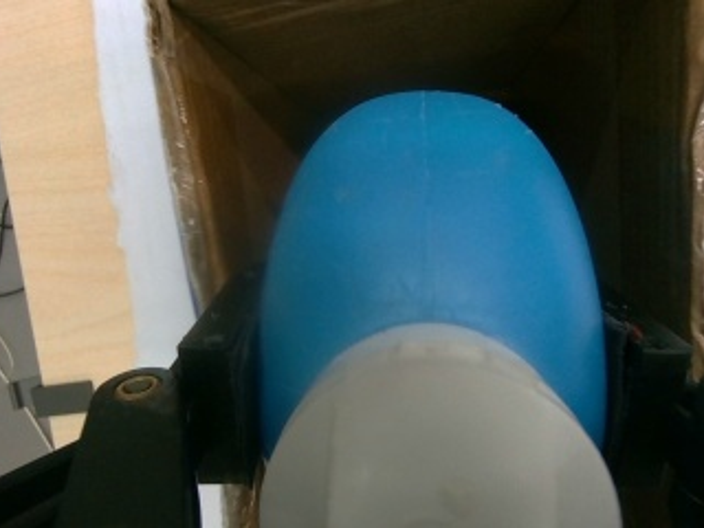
Q1. how about the blue bottle at x=427, y=254, is it farther than 5 centimeters from the camera
(Y/N)
A1. Y

Q2. Judge whether point x=236, y=258 lies more than 5 centimeters away from the camera. (Y/N)
A2. Y

Q3. Does the gap between the lens and point x=161, y=49 exceed 6 centimeters? (Y/N)
A3. Y

